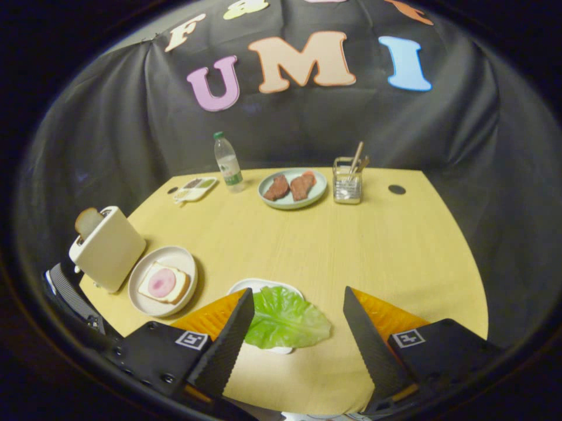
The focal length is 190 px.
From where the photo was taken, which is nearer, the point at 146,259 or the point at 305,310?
the point at 305,310

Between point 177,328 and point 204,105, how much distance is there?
97.0cm

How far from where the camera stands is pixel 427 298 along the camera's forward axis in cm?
23.1

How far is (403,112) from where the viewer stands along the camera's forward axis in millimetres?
503

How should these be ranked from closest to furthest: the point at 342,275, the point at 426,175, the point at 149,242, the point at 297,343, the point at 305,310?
the point at 297,343 < the point at 305,310 < the point at 342,275 < the point at 149,242 < the point at 426,175

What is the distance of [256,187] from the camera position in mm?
657

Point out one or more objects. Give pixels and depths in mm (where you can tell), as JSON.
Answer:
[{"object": "toaster", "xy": [107, 248]}, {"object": "bread", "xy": [163, 283], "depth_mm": 340}, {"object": "table", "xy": [334, 245], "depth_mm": 386}]

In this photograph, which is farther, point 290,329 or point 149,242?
point 149,242

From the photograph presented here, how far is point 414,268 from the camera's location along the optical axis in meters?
0.293

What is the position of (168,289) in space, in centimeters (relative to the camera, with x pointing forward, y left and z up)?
(32.6, 24.6, -18.6)

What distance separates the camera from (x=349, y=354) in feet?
0.637

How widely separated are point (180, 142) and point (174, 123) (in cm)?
13.7

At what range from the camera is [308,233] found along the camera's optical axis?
43.1 centimetres

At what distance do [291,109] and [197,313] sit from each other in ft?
2.524

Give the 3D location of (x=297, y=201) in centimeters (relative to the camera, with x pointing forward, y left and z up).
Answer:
(51.8, -4.5, 2.8)

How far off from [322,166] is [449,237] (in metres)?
0.589

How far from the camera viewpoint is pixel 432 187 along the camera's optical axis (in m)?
0.508

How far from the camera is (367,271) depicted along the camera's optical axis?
317mm
